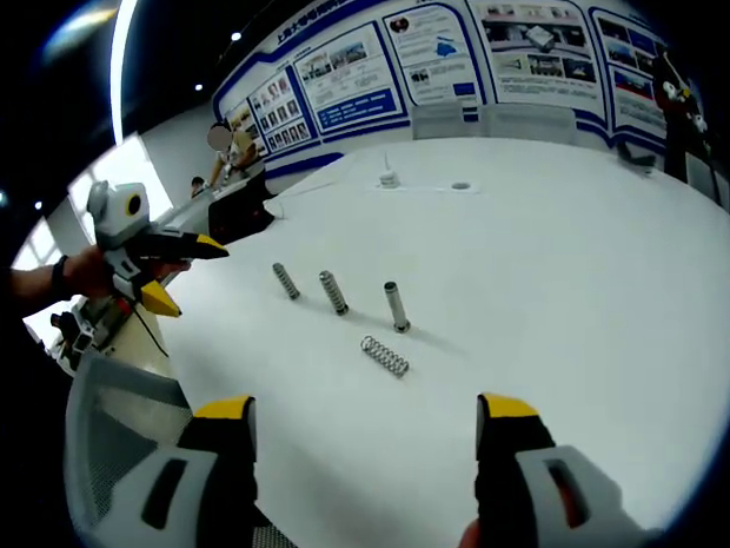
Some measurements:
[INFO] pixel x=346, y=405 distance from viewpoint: 194 mm.
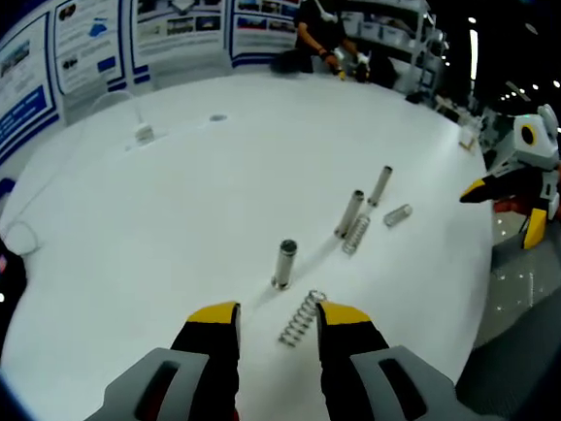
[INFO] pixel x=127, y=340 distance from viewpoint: 112 mm.
